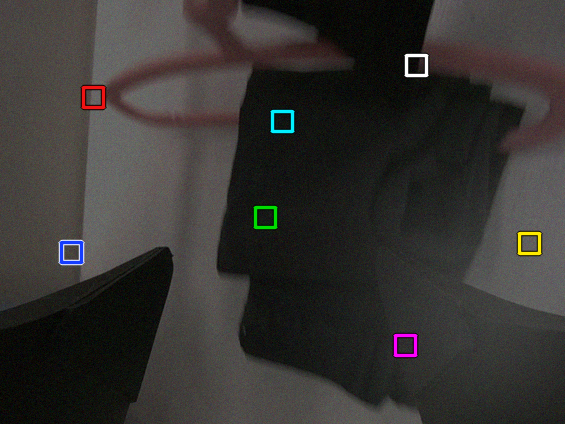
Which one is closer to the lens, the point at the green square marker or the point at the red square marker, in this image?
the point at the green square marker

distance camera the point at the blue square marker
59.3cm

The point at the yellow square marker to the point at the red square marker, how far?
59.2cm

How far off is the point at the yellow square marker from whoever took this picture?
26.2cm

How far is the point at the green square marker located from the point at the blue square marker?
47.5cm

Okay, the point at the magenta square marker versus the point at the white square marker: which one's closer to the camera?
the point at the magenta square marker

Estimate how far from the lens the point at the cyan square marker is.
28.1cm

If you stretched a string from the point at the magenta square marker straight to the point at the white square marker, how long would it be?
16.1cm

